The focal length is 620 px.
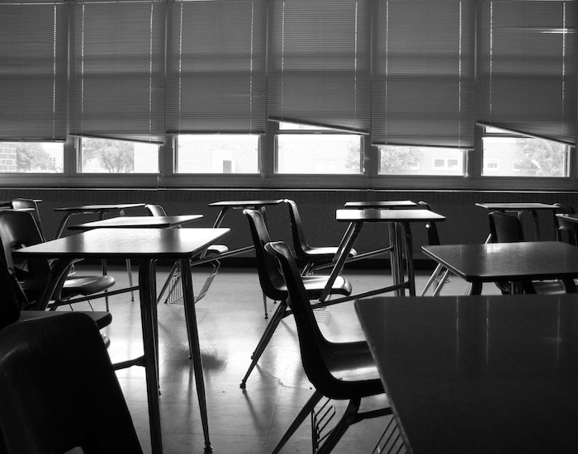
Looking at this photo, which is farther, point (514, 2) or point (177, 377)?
point (514, 2)

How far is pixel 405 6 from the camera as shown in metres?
7.01

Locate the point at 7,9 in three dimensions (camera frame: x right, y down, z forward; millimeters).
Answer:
(-3406, -2628, 7461)

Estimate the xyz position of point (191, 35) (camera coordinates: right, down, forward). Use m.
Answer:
(-1.15, -2.25, 7.26)

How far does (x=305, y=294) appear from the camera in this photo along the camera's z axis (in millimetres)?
1584

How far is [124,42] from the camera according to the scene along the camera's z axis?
7.33 m

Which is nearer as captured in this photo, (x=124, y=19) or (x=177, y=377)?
(x=177, y=377)

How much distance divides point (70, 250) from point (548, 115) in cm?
627

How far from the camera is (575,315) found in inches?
43.6

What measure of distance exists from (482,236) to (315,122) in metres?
2.28

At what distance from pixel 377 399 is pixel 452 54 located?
5313 millimetres

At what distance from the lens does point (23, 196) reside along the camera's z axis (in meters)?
7.24

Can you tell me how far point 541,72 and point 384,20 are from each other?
1.86 metres

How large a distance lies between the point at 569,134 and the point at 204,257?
4664mm

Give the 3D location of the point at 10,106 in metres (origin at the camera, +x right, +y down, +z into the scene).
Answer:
(-3.38, -1.46, 7.49)

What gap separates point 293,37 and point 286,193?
5.94 ft

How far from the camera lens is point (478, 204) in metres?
5.92

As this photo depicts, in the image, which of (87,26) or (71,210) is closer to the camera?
(71,210)

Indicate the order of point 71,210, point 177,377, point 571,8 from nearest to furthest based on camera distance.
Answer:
point 177,377 < point 71,210 < point 571,8

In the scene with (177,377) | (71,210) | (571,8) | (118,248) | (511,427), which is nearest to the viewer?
(511,427)

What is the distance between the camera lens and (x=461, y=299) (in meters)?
1.28

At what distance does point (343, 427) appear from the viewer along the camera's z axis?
4.60 ft

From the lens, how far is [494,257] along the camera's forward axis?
1994 millimetres
